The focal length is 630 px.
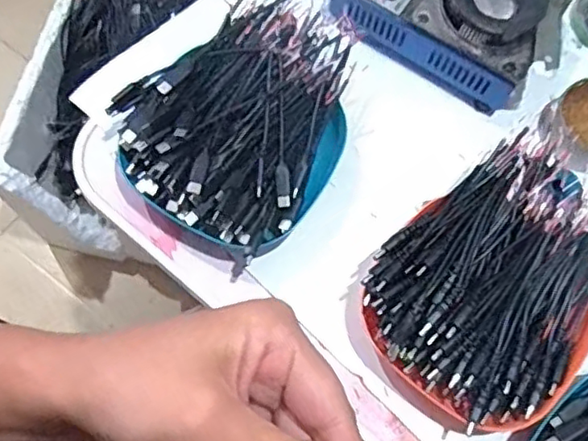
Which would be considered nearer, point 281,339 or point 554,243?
point 281,339

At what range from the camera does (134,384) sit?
209 millimetres

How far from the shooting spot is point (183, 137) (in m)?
0.395

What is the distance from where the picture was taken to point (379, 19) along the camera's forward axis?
467 millimetres

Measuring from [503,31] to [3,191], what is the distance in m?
0.583

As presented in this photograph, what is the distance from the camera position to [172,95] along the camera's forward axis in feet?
1.358

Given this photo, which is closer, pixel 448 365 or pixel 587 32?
pixel 448 365

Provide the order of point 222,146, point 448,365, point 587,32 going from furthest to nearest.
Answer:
point 587,32 → point 222,146 → point 448,365

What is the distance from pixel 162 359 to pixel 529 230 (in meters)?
0.277

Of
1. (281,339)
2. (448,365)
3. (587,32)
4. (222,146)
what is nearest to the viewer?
(281,339)

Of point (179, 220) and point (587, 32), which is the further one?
point (587, 32)

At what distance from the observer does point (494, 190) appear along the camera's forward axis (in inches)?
16.09

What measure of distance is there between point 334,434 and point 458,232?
0.209m

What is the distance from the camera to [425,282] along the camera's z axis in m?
0.383

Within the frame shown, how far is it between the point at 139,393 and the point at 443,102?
36.3cm

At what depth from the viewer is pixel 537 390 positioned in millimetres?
381

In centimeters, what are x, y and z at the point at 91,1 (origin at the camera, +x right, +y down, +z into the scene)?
(-26.7, -28.5, 84.7)

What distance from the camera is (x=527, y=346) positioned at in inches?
15.24

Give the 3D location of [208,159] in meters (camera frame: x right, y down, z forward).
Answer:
(-0.055, -0.038, 0.402)

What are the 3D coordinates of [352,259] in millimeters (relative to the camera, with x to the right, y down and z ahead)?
(40, 28, 439)

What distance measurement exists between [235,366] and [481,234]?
23.1cm

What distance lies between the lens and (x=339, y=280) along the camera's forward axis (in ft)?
1.411

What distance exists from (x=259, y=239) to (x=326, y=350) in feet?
0.282
